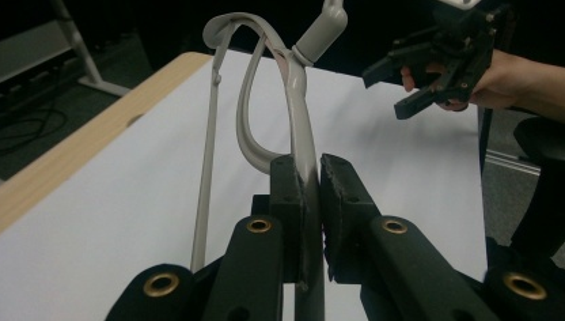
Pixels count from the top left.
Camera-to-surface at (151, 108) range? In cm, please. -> Roughly 52.5 cm
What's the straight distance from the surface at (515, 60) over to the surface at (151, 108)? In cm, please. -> Roughly 53.2 cm
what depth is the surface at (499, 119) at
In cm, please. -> Roughly 158.2 cm
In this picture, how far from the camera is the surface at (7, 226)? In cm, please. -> Roughly 35.4 cm
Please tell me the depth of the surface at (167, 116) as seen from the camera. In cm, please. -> Roughly 47.8 cm
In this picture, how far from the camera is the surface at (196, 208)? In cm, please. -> Roughly 35.7 cm
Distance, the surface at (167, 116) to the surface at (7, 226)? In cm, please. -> Roughly 24.4 cm
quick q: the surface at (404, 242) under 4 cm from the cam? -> No
